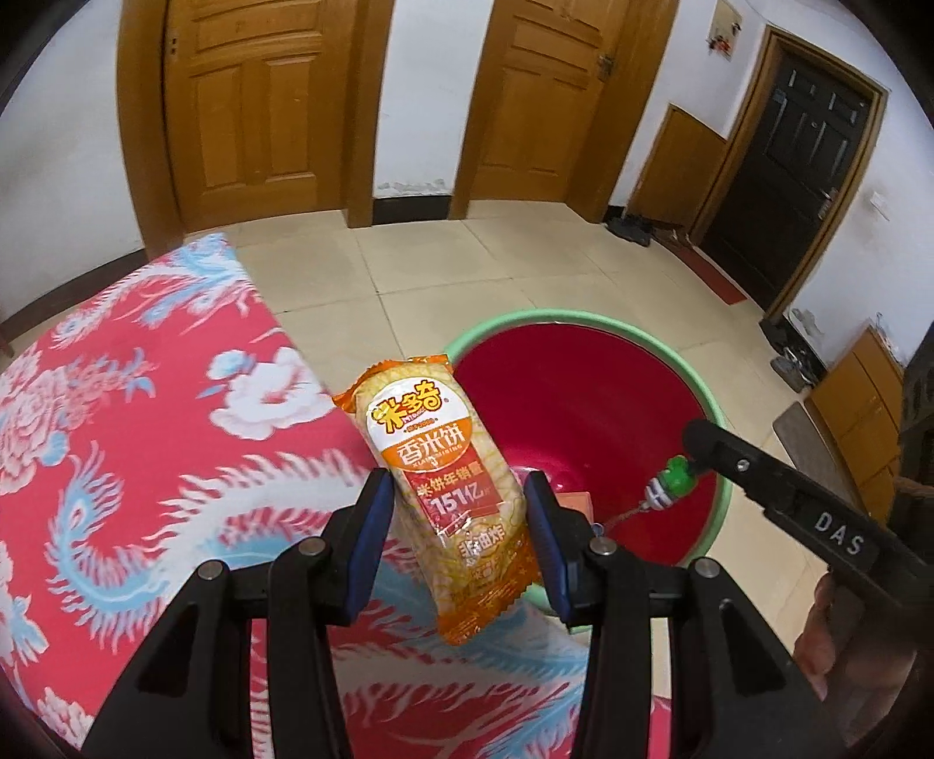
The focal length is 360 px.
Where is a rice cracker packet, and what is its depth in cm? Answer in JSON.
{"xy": [444, 467], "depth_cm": 11.2}
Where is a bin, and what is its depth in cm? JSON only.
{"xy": [584, 409], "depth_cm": 37.5}
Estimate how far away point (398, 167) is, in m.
1.211
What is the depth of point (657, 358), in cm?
28.6
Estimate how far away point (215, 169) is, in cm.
103.7
